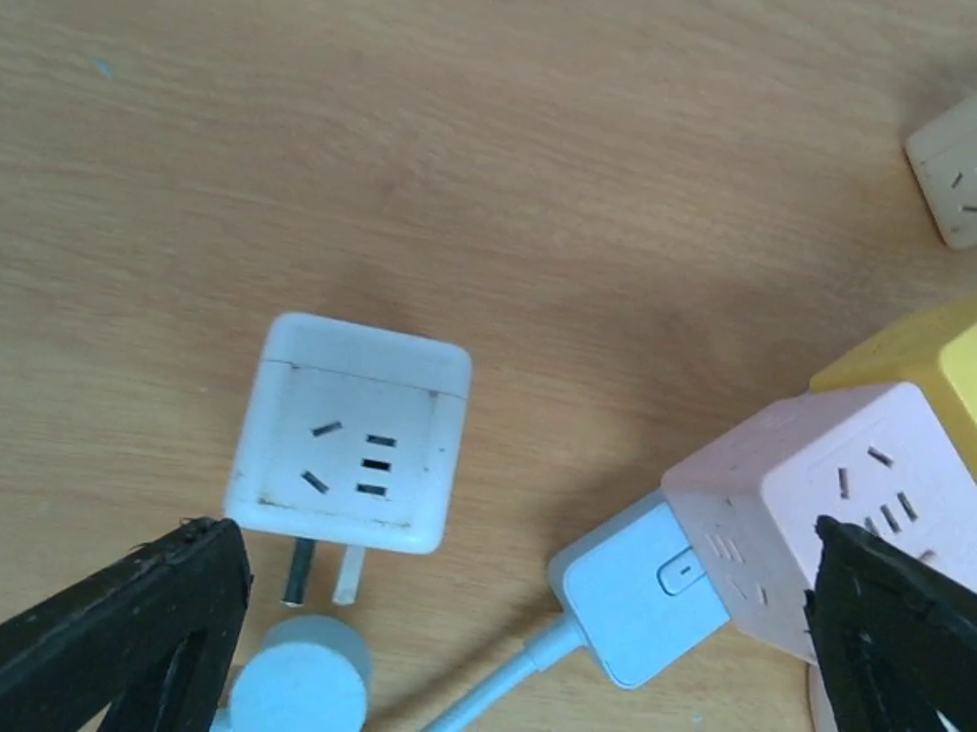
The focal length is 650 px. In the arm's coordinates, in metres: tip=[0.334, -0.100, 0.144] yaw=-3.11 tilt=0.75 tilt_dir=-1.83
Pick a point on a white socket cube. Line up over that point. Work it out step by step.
White socket cube: pixel (348, 455)
Going straight down, the gripper lands at: (445, 531)
Offset right in the image ≈ -0.026 m
Offset up in the image ≈ 0.019 m
Image right, in the arm's axes = (cos(yaw), sin(yaw)) = (cos(-3.11), sin(-3.11)) = (-1.000, -0.032)
Image up, in the arm's axes = (-sin(yaw), cos(yaw)) = (0.032, -1.000)
Move = offset right × image right + offset up × image up = -0.026 × (-1.000, -0.032) + 0.019 × (0.032, -1.000) = (0.027, -0.018) m
New position = tip + move = (0.334, -0.100) + (0.027, -0.018) = (0.361, -0.118) m
Length of the move = √(0.027² + (-0.018)²) = 0.032 m
Already lined up (within 0.02 m)? 0.032 ≥ 0.02, so no
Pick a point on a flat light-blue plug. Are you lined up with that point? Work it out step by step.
Flat light-blue plug: pixel (650, 588)
Going straight down, the gripper lands at: (445, 531)
Offset right in the image ≈ 0.069 m
Offset up in the image ≈ -0.018 m
Image right, in the arm's axes = (cos(yaw), sin(yaw)) = (cos(-3.11), sin(-3.11)) = (-1.000, -0.032)
Image up, in the arm's axes = (-sin(yaw), cos(yaw)) = (0.032, -1.000)
Move = offset right × image right + offset up × image up = 0.069 × (-1.000, -0.032) + (-0.018) × (0.032, -1.000) = (-0.070, 0.016) m
New position = tip + move = (0.334, -0.100) + (-0.070, 0.016) = (0.264, -0.084) m
Length of the move = √((-0.070)² + 0.016²) = 0.072 m
Lined up (within 0.02 m)? 0.072 ≥ 0.02, so no
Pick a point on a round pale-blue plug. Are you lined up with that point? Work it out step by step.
Round pale-blue plug: pixel (301, 683)
Going straight down, the gripper lands at: (445, 531)
Offset right in the image ≈ -0.034 m
Offset up in the image ≈ -0.040 m
Image right, in the arm's axes = (cos(yaw), sin(yaw)) = (cos(-3.11), sin(-3.11)) = (-1.000, -0.032)
Image up, in the arm's axes = (-sin(yaw), cos(yaw)) = (0.032, -1.000)
Move = offset right × image right + offset up × image up = -0.034 × (-1.000, -0.032) + (-0.040) × (0.032, -1.000) = (0.033, 0.041) m
New position = tip + move = (0.334, -0.100) + (0.033, 0.041) = (0.367, -0.059) m
Length of the move = √(0.033² + 0.041²) = 0.053 m
Lined up (within 0.02 m)? 0.053 ≥ 0.02, so no
